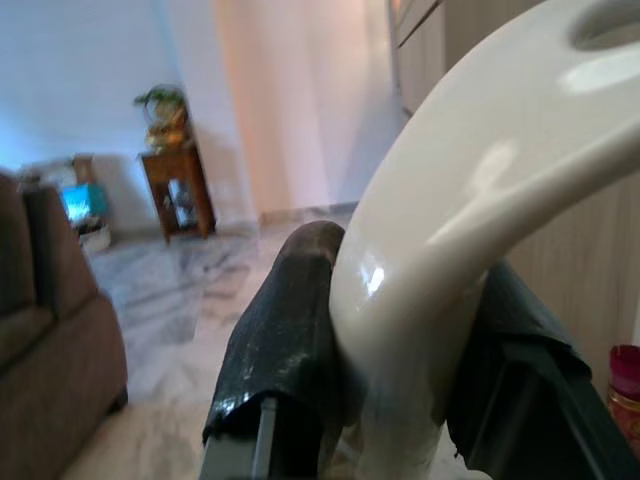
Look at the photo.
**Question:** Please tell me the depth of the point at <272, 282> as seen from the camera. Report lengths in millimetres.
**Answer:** Depth: 69 mm.

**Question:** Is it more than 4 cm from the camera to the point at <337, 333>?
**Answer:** yes

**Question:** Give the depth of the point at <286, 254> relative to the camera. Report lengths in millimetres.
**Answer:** 76 mm.

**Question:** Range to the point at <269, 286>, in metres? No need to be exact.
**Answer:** Somewhere near 0.07 m.

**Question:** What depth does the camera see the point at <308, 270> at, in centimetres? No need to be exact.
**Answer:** Maybe 7 cm.

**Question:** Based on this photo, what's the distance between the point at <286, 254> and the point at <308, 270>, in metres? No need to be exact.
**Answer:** About 0.01 m, straight-line.

